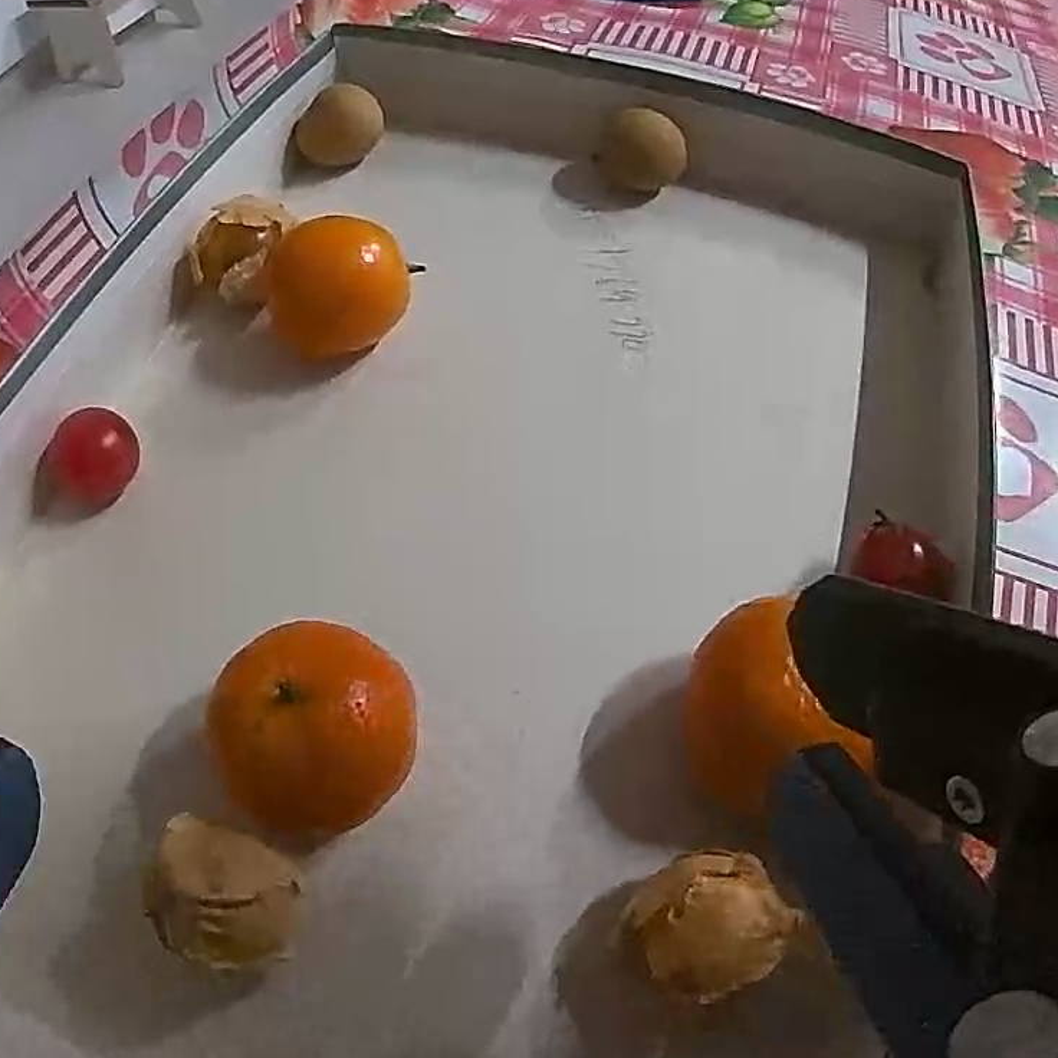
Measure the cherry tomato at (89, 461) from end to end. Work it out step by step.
Physical span ~ 2.3 cm
Edges: (68, 500), (116, 413)
Span in pixels = sqrt((116 - 68)**2 + (500 - 413)**2) = 99 px
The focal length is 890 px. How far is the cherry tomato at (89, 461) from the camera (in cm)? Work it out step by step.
Depth = focal length * physical span / span in pixels = 890 * 2.3 / 99 = 20.7 cm
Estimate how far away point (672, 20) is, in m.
0.329
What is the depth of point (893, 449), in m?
0.194
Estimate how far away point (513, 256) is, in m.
0.240
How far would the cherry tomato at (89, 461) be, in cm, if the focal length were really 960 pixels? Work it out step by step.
Depth = focal length * physical span / span in pixels = 960 * 2.3 / 99 = 22.3 cm
